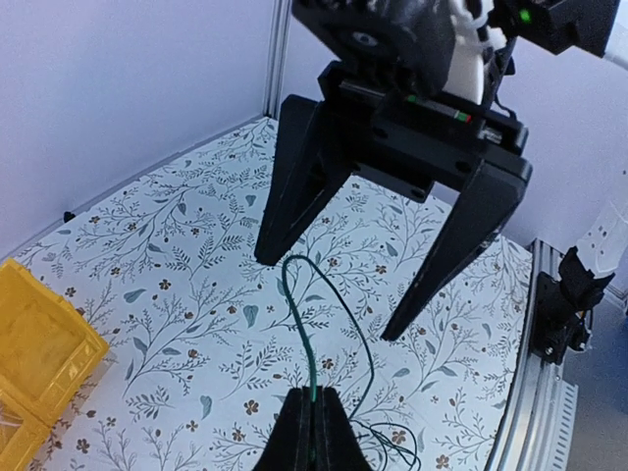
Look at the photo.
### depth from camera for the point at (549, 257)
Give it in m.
0.593 m

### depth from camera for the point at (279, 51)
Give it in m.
0.739 m

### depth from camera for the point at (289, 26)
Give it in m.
0.698 m

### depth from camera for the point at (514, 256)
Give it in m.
0.576 m

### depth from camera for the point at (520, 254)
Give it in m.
0.582 m

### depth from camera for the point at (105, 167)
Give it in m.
0.523 m

